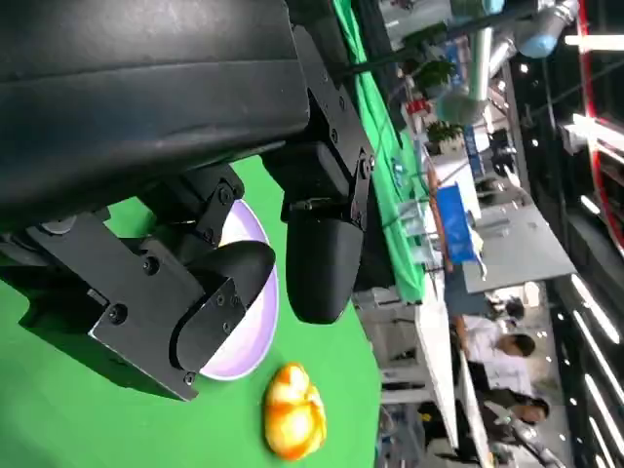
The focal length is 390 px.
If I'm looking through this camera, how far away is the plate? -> Approx. 43 cm
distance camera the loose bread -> Approx. 40 cm
